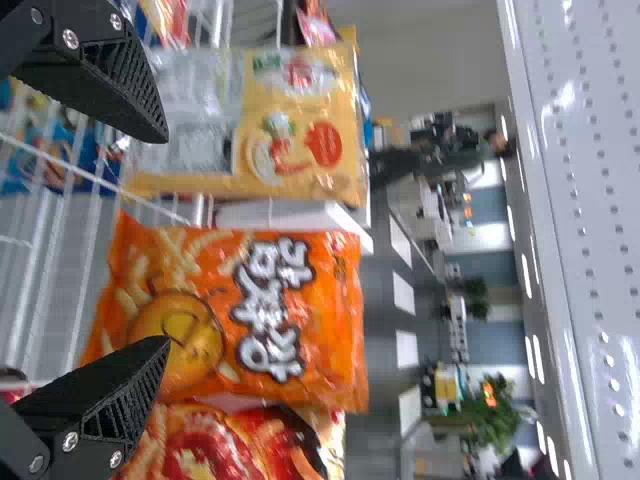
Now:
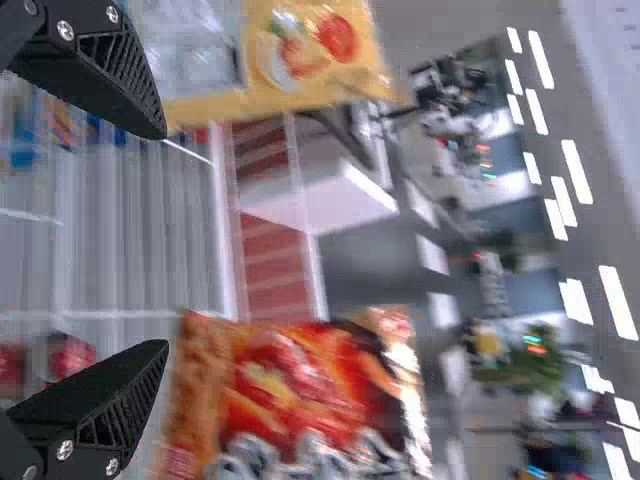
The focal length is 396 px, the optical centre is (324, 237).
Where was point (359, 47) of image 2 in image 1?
[342, 156]
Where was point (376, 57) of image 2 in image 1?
[356, 167]
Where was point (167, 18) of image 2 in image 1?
[170, 94]
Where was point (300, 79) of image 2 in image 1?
[283, 176]
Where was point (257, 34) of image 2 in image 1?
[252, 130]
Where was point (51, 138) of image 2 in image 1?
[40, 180]
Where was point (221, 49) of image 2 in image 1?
[215, 135]
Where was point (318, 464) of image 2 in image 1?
out of view
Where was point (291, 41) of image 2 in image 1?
[281, 141]
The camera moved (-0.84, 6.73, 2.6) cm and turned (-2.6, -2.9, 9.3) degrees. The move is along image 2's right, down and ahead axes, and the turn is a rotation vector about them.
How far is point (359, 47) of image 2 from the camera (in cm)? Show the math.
In image 1: (342, 156)
Lens distortion: small
With the camera's turn undone = (342, 156) rotated by (2.6, 2.9, -9.3) degrees = (347, 133)
Parallax in y = 133 - 47 = 86 px
Pixels from centre = 133 - 237 = -104 px
Depth = (focal length * move down - pixels from centre * move ahead) / parallax = (396 * 6.73 - (-104) * 2.6) / 86 = (2665.08 - (-270.4)) / 86 = 2935.48 / 86 = 34.1 cm
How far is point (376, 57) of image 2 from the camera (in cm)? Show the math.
In image 1: (356, 167)
Lens distortion: small
With the camera's turn undone = (356, 167) rotated by (2.6, 2.9, -9.3) degrees = (363, 142)
Parallax in y = 142 - 57 = 85 px
Pixels from centre = 142 - 237 = -95 px
Depth = (focal length * move down - pixels from centre * move ahead) / parallax = (396 * 6.73 - (-95) * 2.6) / 85 = (2665.08 - (-247)) / 85 = 2912.08 / 85 = 34.3 cm
